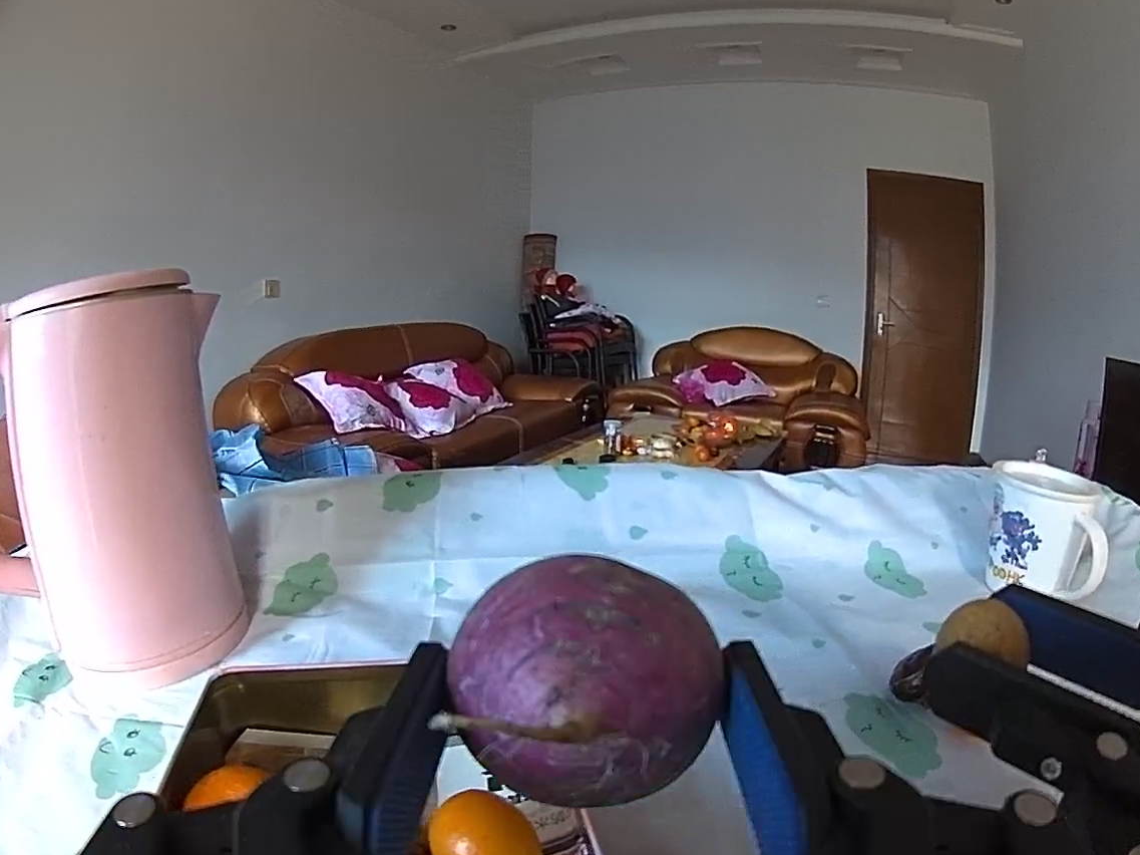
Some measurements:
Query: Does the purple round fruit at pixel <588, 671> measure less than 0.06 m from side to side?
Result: yes
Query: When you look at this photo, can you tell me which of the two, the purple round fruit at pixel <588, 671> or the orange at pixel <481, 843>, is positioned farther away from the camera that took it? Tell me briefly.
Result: The orange is more distant.
